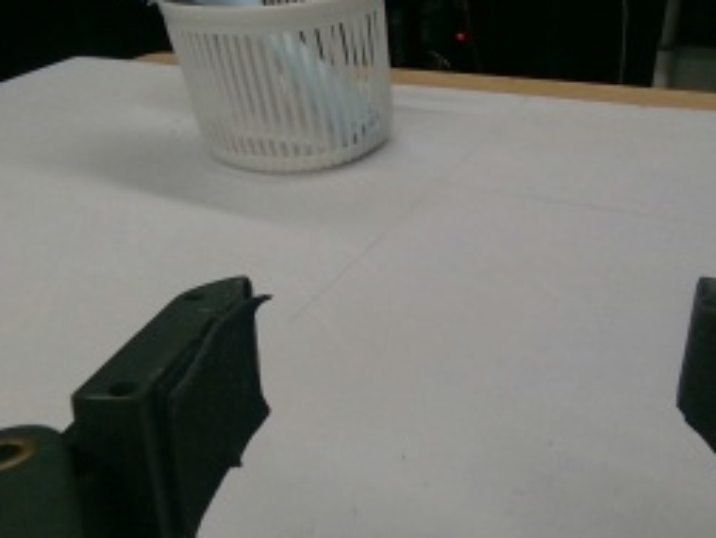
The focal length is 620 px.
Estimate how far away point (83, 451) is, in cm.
6.9
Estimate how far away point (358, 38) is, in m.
0.330
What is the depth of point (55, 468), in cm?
6.3
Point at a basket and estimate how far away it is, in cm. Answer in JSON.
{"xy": [281, 60], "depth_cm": 31.6}
